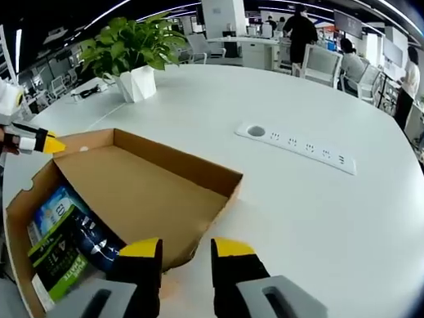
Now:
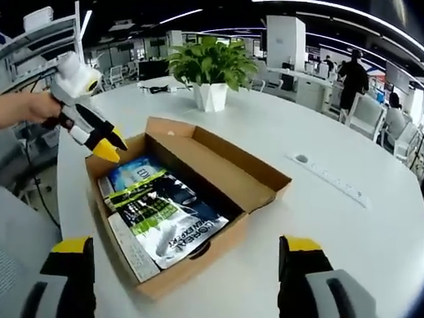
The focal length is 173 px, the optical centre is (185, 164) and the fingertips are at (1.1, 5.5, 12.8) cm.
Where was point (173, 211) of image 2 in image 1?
[82, 265]
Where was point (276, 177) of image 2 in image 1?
[221, 175]
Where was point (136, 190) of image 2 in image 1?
[48, 240]
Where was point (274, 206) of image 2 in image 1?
[231, 211]
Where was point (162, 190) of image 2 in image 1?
[71, 235]
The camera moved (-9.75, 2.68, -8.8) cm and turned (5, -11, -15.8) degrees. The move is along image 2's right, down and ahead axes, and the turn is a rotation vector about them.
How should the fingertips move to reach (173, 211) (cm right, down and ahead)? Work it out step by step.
Same point in image 1: (82, 265)
Lens distortion: too large to triangulate
Depth by eye ≈ 24.3 cm
Right of the camera ≈ -1.8 cm
Down from the camera ≈ 6.9 cm
From the fingertips = (right, down, depth) - fingertips = (-1.8, 6.9, 24.3) - (1.1, 5.5, 12.8) = (-2.9, 1.4, 11.5) cm
Would the fingertips close on that exact spot? no
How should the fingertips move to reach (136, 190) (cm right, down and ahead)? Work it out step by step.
Same point in image 1: (48, 240)
Lens distortion: too large to triangulate
Depth by eye ≈ 28.5 cm
Right of the camera ≈ -8.5 cm
Down from the camera ≈ 4.4 cm
From the fingertips = (right, down, depth) - fingertips = (-8.5, 4.4, 28.5) - (1.1, 5.5, 12.8) = (-9.6, -1.1, 15.7) cm
Would the fingertips close on that exact spot? no
